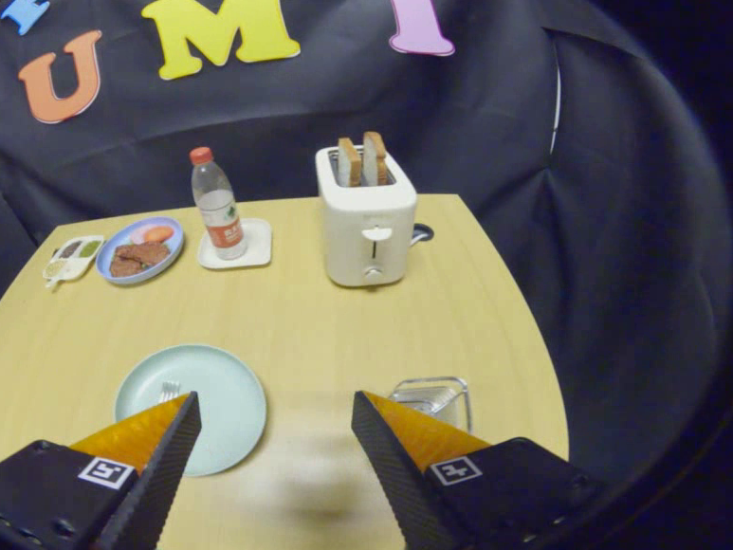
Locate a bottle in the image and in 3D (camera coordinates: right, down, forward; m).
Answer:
(218, 205), at (-0.224, -0.126, 0.422)

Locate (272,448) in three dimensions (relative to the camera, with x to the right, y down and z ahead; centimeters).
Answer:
(-9.1, 23.2, 28.8)

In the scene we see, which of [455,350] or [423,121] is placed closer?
[455,350]

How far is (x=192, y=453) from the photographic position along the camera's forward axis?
0.846 ft

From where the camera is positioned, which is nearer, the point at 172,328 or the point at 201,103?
the point at 172,328

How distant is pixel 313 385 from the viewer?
14.14 inches

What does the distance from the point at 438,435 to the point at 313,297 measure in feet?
1.271

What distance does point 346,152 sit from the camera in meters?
0.423

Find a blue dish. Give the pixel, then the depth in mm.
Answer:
(141, 249), 479 mm

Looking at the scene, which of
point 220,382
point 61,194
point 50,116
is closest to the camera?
point 220,382

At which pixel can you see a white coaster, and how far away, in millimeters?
(255, 248), 539 millimeters

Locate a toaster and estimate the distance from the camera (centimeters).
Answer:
(367, 222), 38.5 centimeters

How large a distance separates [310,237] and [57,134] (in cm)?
82.7

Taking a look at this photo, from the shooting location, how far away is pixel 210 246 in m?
0.535

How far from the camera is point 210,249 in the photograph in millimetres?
528

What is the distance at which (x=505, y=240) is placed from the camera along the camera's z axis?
3.069 ft

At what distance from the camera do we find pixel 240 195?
74.1 centimetres

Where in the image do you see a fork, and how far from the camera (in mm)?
(170, 390), 314 mm

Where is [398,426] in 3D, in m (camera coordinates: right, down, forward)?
(0.018, 0.071, 0.114)

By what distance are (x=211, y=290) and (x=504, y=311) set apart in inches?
19.48

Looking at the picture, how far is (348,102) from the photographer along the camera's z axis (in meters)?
0.618

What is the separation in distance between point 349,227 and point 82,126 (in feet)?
2.649
